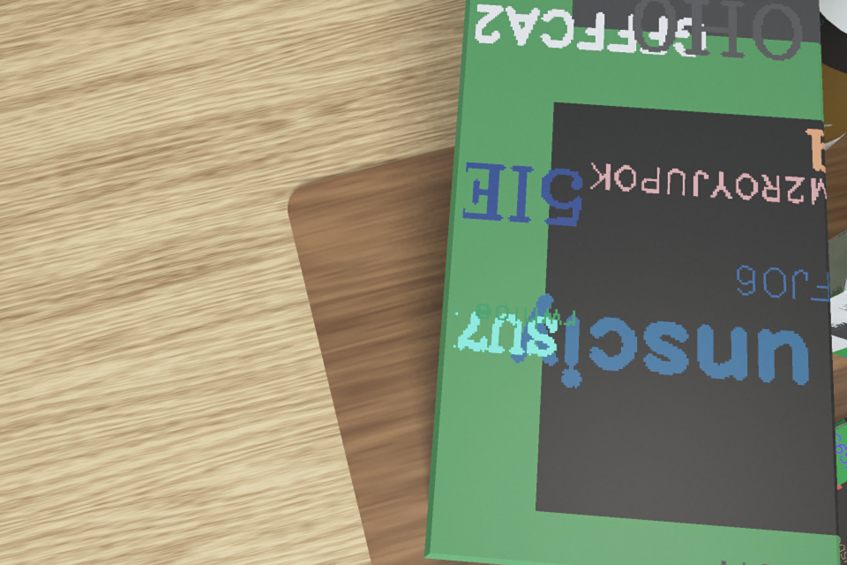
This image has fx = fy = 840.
Q: Point [407, 356] — depth (cm)?
A: 35.3 cm.
Q: Estimate the distance that separates point [609, 341] and point [757, 40]. (Unit: cm)
A: 5.7 cm.
Q: does point [792, 328] sit closer to the lens than point [823, 37] does
A: Yes.
Q: does point [609, 341] exceed 7 cm in distance from the camera
A: Yes.
Q: Report the depth value at point [610, 458]. (Unit: cm)
A: 12.4 cm.
